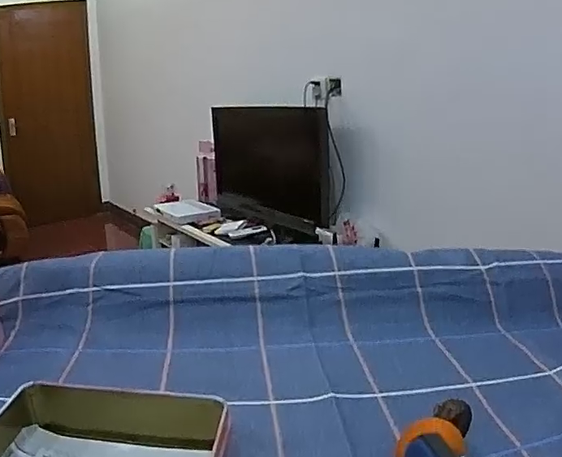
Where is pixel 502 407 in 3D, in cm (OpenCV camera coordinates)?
(18.9, 13.9, 36.4)

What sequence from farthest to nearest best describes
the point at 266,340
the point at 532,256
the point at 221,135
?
the point at 221,135
the point at 532,256
the point at 266,340

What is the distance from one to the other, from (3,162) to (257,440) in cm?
432.0

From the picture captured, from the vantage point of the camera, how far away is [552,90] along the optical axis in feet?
3.744

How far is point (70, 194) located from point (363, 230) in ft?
10.906

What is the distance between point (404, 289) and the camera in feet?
1.743

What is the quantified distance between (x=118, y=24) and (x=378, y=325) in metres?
3.866

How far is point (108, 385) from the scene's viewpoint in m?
0.389

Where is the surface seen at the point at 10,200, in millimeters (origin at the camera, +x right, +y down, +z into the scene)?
(-1873, -239, 3122)

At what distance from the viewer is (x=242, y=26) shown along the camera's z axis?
2.278m

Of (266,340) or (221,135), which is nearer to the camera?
(266,340)

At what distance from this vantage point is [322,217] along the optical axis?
1.826 m

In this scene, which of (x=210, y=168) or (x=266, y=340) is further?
(x=210, y=168)

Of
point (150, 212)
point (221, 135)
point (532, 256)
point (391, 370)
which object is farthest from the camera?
point (150, 212)

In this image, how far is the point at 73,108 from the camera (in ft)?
13.704

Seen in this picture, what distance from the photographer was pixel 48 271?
20.76 inches

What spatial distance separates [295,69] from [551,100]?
113.5 centimetres

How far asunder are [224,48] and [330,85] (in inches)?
33.25

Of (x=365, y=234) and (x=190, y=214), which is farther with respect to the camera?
(x=190, y=214)

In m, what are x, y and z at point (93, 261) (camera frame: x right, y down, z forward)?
(-0.212, 0.035, 0.535)

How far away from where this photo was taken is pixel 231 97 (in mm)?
2478

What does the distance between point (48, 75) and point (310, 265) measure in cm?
426.3

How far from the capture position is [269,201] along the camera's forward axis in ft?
6.845
